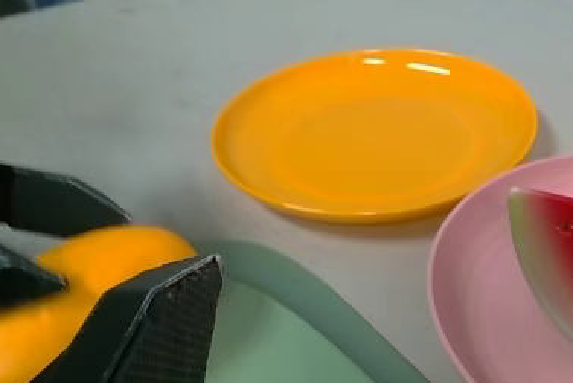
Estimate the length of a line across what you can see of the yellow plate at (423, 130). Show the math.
Real size ≈ 19.3 cm
Endpoints: (215, 156), (537, 116)
Size in pixels = √((537 − 215)² + (156 − 116)²) = 324 px
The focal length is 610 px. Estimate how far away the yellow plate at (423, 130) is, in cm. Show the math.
Distance = focal length × real size / size in pixels = 610 × 19.3 / 324 = 36.3 cm
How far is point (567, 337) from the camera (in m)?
0.24
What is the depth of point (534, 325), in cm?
24.8
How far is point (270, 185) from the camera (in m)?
0.34
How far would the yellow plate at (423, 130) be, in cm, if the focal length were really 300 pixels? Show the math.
Distance = focal length × real size / size in pixels = 300 × 19.3 / 324 = 17.9 cm
